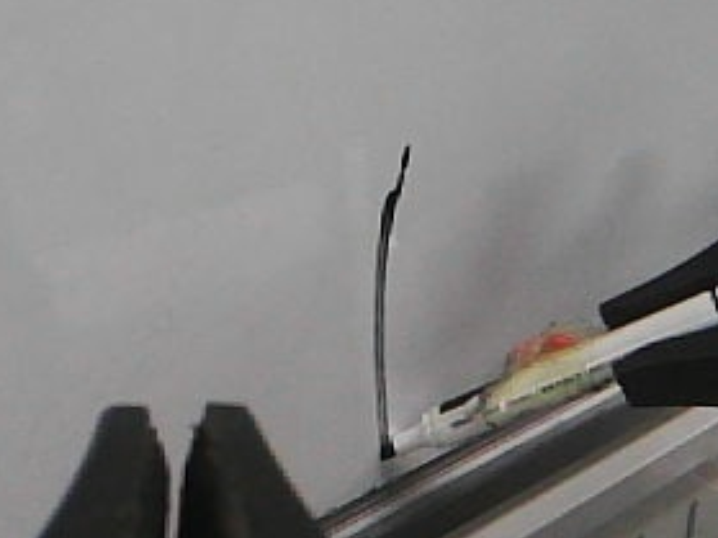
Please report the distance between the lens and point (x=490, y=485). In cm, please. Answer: Somewhere near 51.0cm.
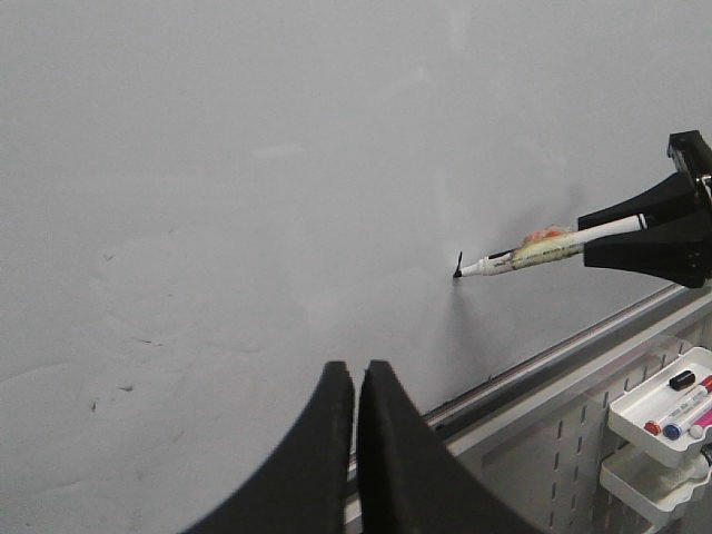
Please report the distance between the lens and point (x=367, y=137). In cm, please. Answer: Somewhere near 33.5cm.
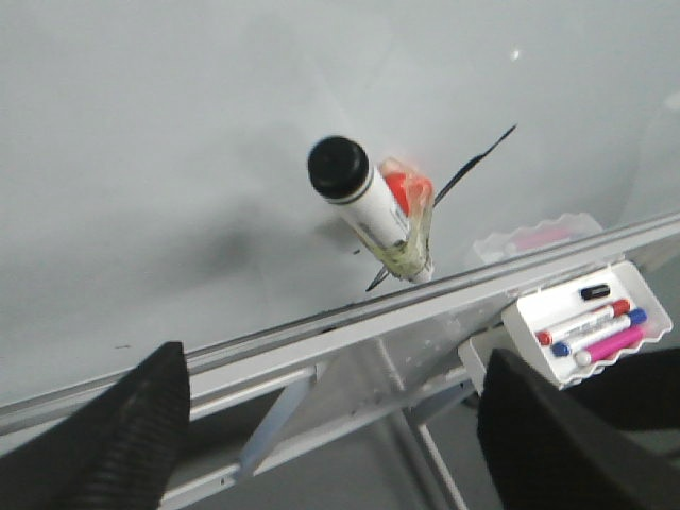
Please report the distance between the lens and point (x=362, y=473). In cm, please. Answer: Somewhere near 106.5cm.
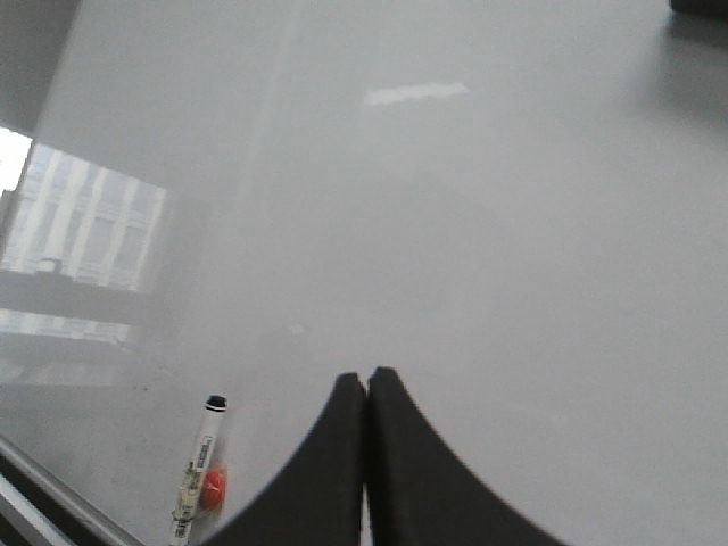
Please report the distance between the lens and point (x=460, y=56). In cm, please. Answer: Somewhere near 38.7cm.
